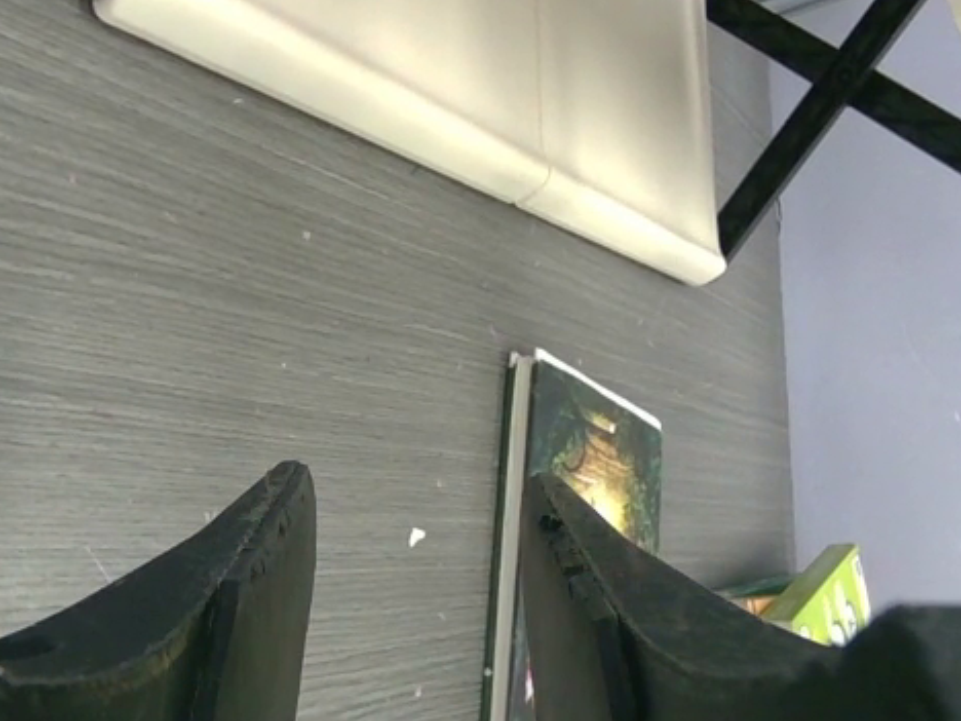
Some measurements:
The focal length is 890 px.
[request] Is the book at column 578, row 432 left or right of the gripper, and by how much?
[reply] right by 0.079 metres
[request] What is the depth gap between the gripper fingertips and the book at column 578, row 432, along the approach direction only?
[reply] 0.191 metres
